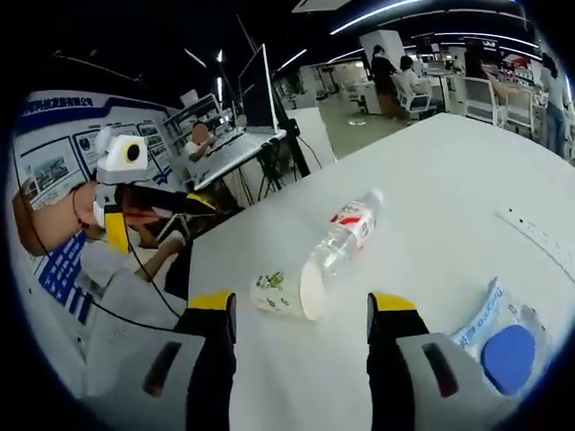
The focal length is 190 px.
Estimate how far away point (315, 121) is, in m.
1.817
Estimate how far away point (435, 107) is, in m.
1.931
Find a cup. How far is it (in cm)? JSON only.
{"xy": [294, 292], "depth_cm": 19.3}
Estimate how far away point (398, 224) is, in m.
0.285
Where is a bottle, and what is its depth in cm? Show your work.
Position in the image: (354, 222)
Endpoints: (331, 219), (364, 241)
Size in pixels = sqrt((364 - 331)^2 + (241 - 219)^2) = 40 px
Actual size: about 5.8 cm
Depth = focal length * actual size / size in pixels = 190 * 5.8 / 40 = 27.6 cm
